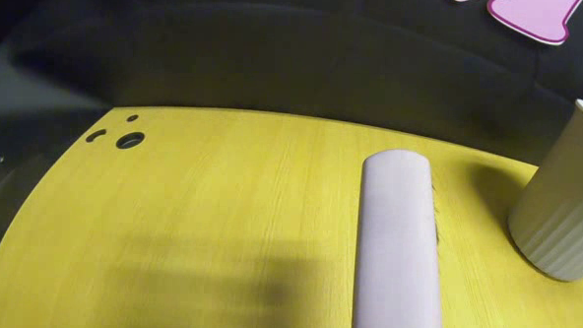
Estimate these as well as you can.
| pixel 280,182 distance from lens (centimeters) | 43.9 |
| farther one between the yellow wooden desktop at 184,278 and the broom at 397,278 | yellow wooden desktop |
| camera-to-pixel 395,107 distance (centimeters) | 55.5 |
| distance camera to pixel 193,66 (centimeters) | 53.9 |
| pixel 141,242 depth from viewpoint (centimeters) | 33.8 |
